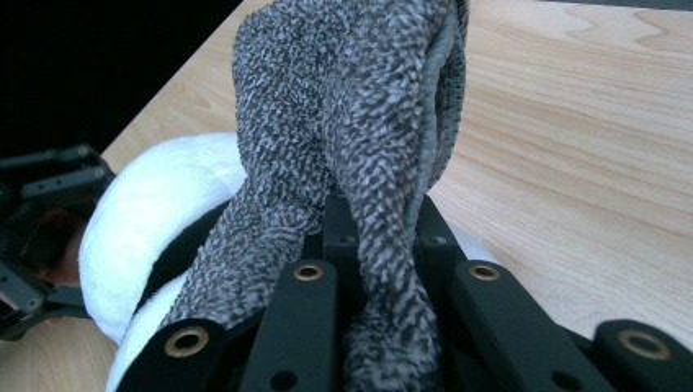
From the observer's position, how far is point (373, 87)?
0.270 ft

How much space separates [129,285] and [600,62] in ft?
0.952

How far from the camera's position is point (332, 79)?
95mm

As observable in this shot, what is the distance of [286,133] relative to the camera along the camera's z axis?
11.2 cm

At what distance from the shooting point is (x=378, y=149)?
0.081 m

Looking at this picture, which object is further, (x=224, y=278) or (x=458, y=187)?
(x=458, y=187)

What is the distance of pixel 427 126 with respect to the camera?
0.086 m

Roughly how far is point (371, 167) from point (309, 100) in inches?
1.54

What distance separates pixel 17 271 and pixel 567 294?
29.3 cm

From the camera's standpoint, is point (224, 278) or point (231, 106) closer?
point (224, 278)

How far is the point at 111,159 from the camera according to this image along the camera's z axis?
434 mm

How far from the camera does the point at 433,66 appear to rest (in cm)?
8.4

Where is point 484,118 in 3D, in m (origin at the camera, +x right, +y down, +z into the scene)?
(0.091, -0.050, 0.231)

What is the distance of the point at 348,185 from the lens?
0.084 m

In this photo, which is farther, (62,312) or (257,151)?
(62,312)

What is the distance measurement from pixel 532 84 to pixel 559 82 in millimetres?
16

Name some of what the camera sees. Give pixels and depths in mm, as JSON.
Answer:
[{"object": "grey knit cloth", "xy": [352, 147], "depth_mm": 83}]

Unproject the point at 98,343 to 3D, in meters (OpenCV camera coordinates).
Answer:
(-0.203, 0.122, 0.289)
